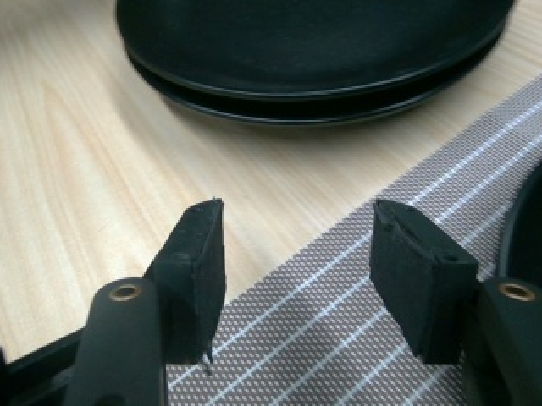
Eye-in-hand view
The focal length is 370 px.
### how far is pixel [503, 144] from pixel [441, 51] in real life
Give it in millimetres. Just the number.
51

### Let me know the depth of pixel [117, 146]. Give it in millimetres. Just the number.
190

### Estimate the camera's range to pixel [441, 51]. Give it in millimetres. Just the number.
159

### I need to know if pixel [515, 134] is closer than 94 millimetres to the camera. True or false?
False

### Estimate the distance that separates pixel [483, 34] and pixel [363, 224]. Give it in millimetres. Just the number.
95

